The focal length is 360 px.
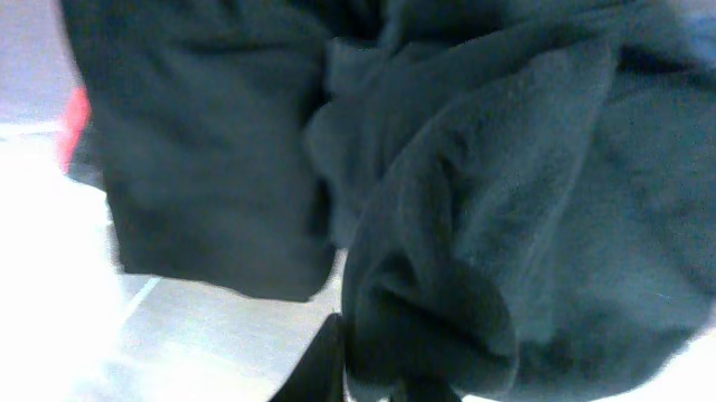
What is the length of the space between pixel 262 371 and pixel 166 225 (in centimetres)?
15.9

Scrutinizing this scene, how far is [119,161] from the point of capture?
0.593 ft

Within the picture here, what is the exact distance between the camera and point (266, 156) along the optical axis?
0.544ft

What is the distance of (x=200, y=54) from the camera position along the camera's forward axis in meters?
0.16

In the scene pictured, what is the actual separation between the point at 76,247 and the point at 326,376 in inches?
11.63

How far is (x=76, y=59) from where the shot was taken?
16.4 centimetres

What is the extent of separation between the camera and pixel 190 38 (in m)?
0.15

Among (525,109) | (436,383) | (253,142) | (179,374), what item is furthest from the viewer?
(179,374)

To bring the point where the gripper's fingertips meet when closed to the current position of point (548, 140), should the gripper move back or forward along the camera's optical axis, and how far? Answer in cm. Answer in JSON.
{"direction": "forward", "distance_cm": 2.6}

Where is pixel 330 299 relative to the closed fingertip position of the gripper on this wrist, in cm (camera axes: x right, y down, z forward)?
(-1.7, 3.6, 16.3)

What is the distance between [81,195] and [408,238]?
0.26 metres

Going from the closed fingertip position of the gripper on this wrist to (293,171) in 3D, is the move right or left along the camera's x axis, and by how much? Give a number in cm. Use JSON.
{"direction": "left", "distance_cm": 2.8}

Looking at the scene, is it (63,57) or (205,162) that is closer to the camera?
(205,162)

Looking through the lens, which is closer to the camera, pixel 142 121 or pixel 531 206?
pixel 531 206

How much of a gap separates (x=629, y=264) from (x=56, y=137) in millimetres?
347

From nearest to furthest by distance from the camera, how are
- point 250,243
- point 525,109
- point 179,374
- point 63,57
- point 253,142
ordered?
point 525,109 < point 253,142 < point 250,243 < point 63,57 < point 179,374

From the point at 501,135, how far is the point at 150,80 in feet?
0.50

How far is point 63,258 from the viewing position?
27.8 cm

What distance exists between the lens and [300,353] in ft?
0.91

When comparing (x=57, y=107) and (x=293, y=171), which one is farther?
(x=57, y=107)

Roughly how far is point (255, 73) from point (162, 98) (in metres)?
0.05

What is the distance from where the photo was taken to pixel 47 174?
25.7cm

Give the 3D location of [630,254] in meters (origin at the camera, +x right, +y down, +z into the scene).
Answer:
(0.125, 0.025, 0.162)

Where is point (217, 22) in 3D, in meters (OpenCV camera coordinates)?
(-0.057, -0.074, 0.150)

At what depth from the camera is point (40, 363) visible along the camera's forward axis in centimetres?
31.6

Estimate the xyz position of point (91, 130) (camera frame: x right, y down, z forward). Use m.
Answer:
(-0.131, -0.035, 0.179)

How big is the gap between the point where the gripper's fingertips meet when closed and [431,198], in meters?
0.04
